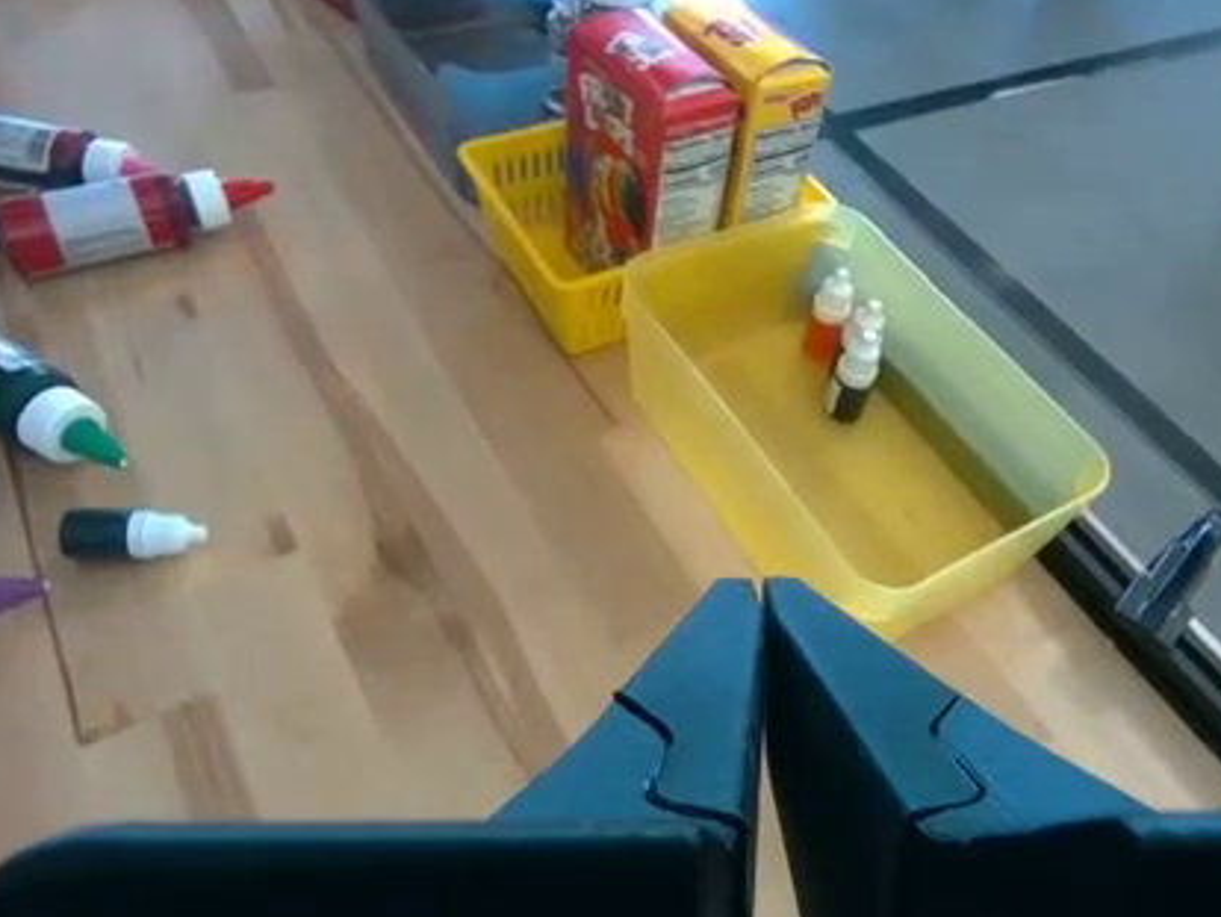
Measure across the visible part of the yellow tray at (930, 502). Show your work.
Physical size ≈ 13.9 cm
Opposite edges: (723, 525), (948, 300)
Apparent size = √((948 - 723)² + (525 - 300)²) = 318 px
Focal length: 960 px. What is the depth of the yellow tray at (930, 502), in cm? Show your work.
Distance = focal length × physical size / apparent size = 960 × 13.9 / 318 = 42.0 cm
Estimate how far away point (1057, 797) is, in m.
0.060
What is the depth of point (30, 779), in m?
0.306
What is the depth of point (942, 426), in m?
0.434
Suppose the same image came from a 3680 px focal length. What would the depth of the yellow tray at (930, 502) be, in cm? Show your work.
Distance = focal length × physical size / apparent size = 3680 × 13.9 / 318 = 160.9 cm
